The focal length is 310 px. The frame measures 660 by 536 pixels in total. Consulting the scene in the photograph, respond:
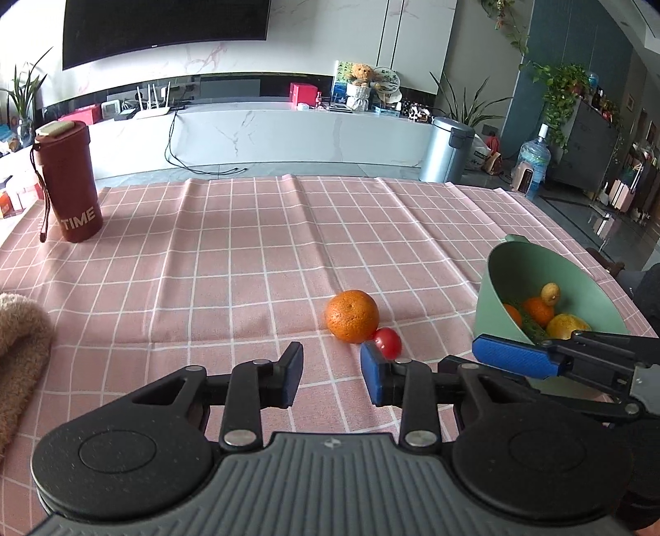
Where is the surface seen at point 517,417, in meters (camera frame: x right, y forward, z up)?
(0.044, 0.058, -0.034)

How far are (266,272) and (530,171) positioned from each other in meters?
2.24

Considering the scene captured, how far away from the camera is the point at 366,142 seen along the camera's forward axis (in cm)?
166.7

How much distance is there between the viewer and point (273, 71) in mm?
1454

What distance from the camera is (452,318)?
0.31 metres

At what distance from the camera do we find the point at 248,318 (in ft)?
0.89

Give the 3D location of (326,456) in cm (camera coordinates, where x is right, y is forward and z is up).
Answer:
(-0.1, 5.4, -3.6)

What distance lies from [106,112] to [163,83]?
394mm

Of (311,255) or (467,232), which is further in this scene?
(467,232)

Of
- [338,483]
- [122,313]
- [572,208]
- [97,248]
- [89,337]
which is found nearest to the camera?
[338,483]

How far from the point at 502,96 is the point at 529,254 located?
238.5 centimetres

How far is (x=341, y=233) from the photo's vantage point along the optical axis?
15.81 inches

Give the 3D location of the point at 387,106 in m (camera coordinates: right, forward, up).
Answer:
(0.345, 1.671, 1.039)

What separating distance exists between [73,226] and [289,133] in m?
1.41

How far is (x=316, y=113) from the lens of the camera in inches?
58.20

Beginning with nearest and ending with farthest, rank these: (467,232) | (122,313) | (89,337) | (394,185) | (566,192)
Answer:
1. (89,337)
2. (122,313)
3. (467,232)
4. (394,185)
5. (566,192)

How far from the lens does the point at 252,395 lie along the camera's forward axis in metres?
0.08

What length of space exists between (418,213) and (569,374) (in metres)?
0.39

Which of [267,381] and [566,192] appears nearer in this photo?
[267,381]

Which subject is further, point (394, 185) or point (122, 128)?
point (122, 128)

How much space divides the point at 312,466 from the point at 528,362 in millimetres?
148

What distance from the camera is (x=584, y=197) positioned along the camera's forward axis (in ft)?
8.46

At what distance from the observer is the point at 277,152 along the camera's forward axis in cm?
156.3
